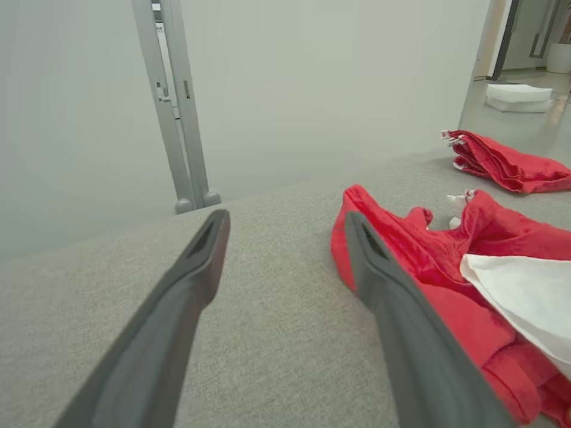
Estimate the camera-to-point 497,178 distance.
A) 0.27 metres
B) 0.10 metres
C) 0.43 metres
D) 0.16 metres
C

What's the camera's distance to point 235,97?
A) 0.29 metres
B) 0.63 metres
B

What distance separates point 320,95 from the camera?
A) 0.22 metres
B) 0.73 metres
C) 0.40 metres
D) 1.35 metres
B

